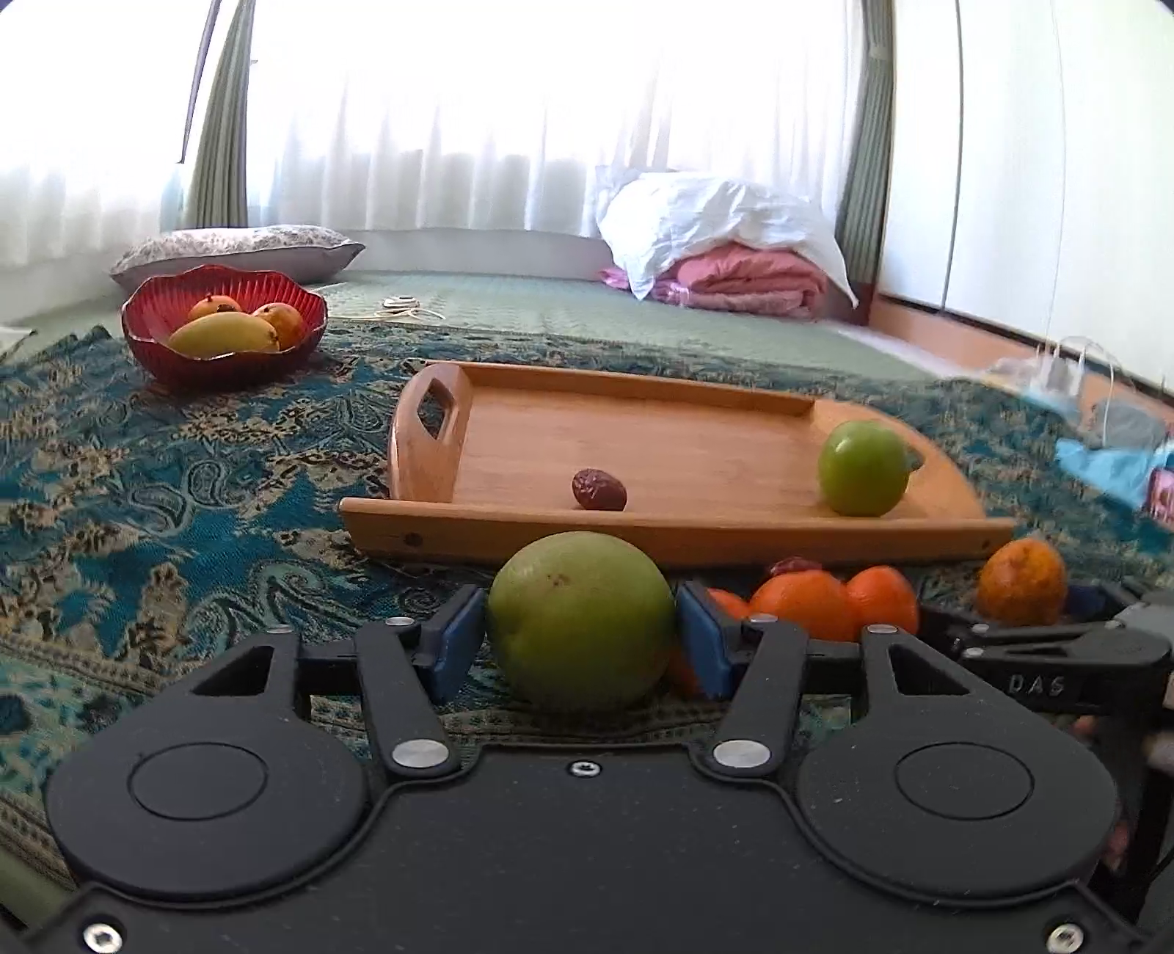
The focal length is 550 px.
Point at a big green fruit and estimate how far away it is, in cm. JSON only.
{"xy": [580, 621], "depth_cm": 12.7}
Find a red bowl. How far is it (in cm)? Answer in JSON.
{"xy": [224, 323], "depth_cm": 39.8}
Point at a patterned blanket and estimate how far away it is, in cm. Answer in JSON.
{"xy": [184, 514], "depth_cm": 22.4}
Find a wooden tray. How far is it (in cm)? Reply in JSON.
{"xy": [661, 434], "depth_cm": 39.1}
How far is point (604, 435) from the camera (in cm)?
37.3
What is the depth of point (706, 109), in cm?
155.3
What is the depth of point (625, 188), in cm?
157.6
